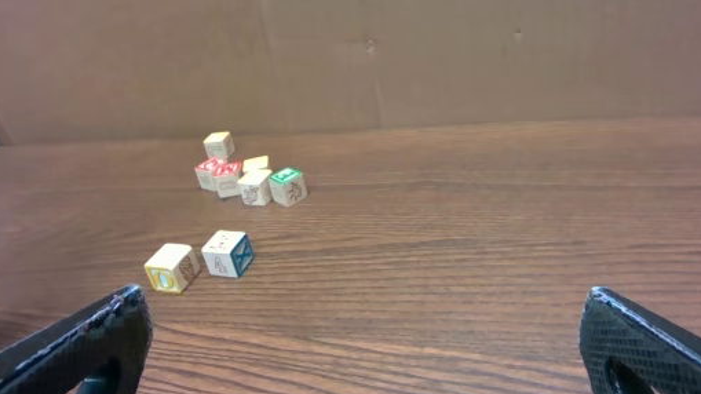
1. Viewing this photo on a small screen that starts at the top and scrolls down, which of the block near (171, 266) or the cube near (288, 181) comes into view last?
the block
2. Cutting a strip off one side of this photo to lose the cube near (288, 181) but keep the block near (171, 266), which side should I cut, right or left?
right
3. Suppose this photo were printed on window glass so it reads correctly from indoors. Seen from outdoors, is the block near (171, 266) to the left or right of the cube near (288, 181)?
right
